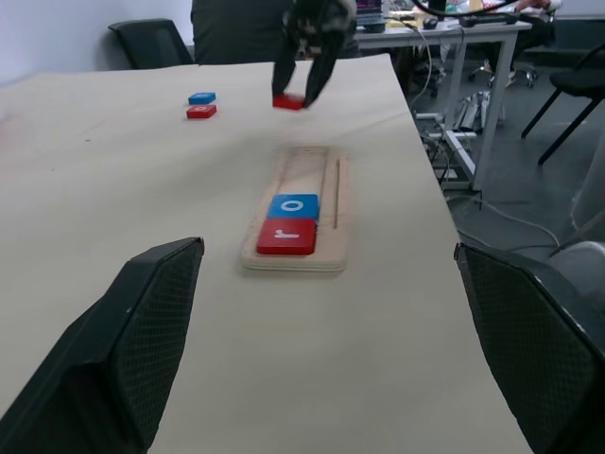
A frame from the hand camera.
Distance from point (x=327, y=232) to point (x=319, y=318) in centimetres?
5.9 cm
Estimate depth: point (x=327, y=232). Report lengths in centimetres.
20.9 cm
In this image, which is closer: point (x=316, y=156) or point (x=319, y=318)?
point (x=319, y=318)
